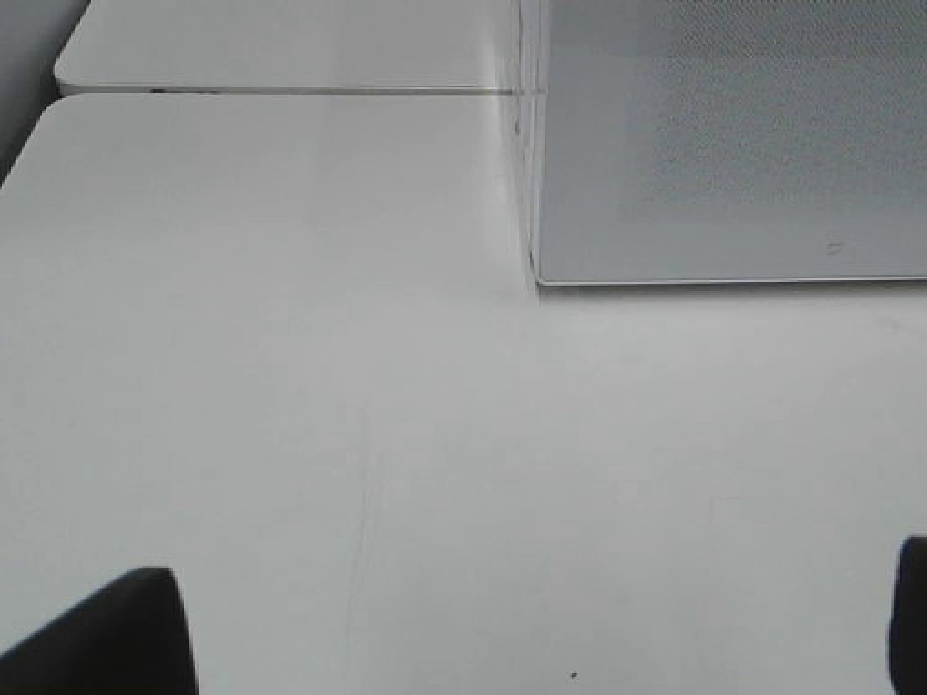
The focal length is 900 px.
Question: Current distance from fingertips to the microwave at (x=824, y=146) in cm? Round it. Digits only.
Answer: 41

